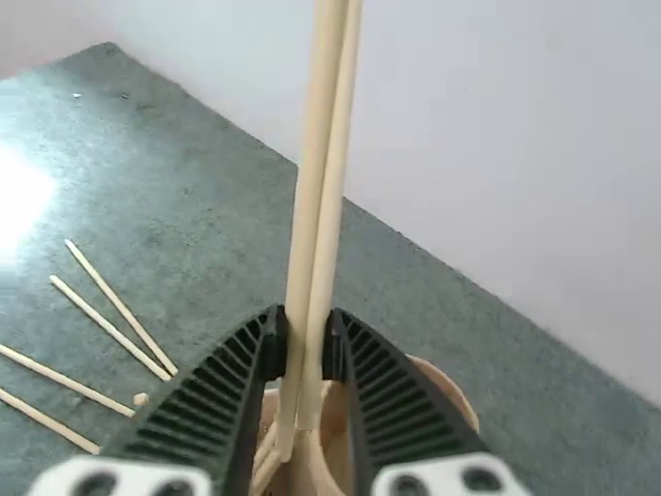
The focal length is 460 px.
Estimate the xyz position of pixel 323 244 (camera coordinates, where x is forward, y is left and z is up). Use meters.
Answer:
(0.126, 0.004, 0.001)

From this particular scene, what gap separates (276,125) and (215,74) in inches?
3.94

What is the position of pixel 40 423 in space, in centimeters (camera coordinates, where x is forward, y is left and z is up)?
(34.7, 22.2, -12.9)

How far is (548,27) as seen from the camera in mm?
338

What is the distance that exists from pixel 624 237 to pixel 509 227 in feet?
0.319

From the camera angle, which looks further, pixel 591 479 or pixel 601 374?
pixel 601 374

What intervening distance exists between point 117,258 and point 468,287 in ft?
1.184

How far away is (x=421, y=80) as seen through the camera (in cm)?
41.9

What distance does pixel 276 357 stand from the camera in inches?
4.69

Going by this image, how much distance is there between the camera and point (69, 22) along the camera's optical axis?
2.238 feet

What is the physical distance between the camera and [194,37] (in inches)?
21.81

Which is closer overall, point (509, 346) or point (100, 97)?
point (509, 346)

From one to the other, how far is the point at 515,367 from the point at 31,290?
45.1 centimetres

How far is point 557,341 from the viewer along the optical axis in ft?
1.579

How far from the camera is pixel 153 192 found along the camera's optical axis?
1.704 feet

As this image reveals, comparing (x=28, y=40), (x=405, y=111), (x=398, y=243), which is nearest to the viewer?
(x=405, y=111)

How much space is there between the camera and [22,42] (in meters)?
0.797
